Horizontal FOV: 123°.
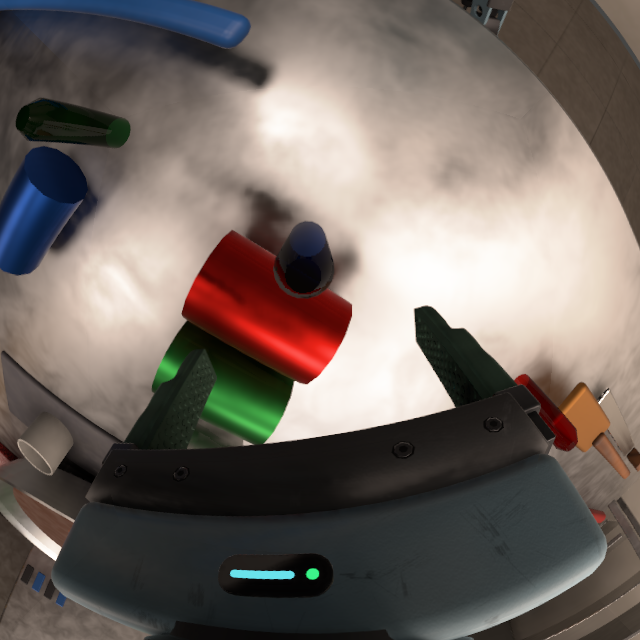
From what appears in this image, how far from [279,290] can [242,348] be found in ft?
0.14

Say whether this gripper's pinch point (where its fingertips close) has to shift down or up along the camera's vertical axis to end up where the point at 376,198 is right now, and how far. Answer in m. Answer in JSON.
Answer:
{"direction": "up", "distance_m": 0.099}

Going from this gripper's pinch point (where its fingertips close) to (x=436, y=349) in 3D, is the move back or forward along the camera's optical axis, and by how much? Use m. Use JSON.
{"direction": "back", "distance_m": 0.034}

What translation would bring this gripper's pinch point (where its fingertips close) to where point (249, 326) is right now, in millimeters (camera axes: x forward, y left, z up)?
(10, 34, 10)

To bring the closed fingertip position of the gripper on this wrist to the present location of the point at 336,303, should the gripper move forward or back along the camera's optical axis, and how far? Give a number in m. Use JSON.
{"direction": "forward", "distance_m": 0.029}

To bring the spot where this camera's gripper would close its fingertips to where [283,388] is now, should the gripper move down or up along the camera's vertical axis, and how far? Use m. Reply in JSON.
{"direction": "down", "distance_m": 0.035}

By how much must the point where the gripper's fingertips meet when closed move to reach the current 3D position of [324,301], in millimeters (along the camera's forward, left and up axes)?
(23, -8, 24)

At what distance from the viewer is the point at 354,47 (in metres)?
0.15

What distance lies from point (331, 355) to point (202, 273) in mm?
86

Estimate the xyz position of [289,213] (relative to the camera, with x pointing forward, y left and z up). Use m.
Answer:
(0.199, 0.021, 0.075)

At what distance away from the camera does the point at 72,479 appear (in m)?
0.28

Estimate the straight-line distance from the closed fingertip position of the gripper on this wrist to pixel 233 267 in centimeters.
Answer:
5.9

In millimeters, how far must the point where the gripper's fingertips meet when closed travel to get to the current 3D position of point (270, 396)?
66

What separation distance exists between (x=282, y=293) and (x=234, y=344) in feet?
0.14

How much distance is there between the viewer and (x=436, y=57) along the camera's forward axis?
148 mm

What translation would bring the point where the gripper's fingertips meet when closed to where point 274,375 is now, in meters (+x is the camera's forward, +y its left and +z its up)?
(0.057, 0.027, -0.027)

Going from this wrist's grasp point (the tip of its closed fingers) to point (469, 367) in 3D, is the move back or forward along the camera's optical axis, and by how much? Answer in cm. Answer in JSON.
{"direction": "back", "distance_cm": 5.9}

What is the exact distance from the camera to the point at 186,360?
0.14 metres

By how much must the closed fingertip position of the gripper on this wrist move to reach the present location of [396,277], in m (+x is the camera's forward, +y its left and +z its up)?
(0.067, -0.064, 0.045)

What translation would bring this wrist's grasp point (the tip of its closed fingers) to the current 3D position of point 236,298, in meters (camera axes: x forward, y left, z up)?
(0.004, 0.040, 0.025)
